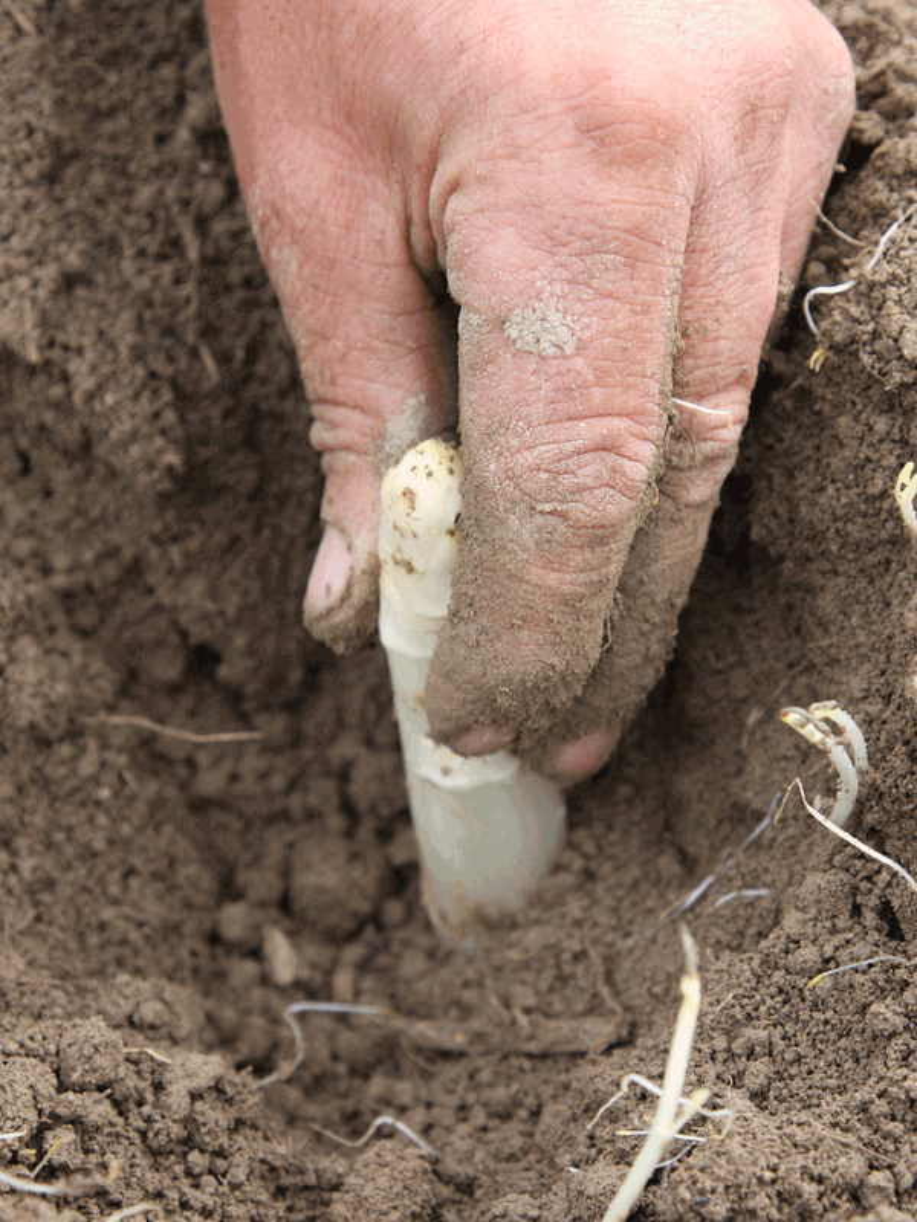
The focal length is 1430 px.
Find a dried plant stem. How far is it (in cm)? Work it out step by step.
Position in the image: (176, 733)
Opposite edges: (89, 718), (263, 737)
Size in pixels = √((263 - 89)² + (737 - 718)²) = 175 px
Real size ≈ 2.9 cm
Distance from the camera = focal length · real size / size in pixels = 1430 · 2.9 / 175 = 23.7 cm
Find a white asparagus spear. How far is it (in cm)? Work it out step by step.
Position in the image: (453, 788)
Opposite edges: (402, 459), (471, 949)
Size in pixels = √((471 - 402)² + (949 - 459)²) = 495 px
Real size ≈ 7.2 cm
Distance from the camera = focal length · real size / size in pixels = 1430 · 7.2 / 495 = 20.8 cm
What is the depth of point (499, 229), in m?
0.17
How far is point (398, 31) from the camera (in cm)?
17.7
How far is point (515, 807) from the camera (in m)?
0.21
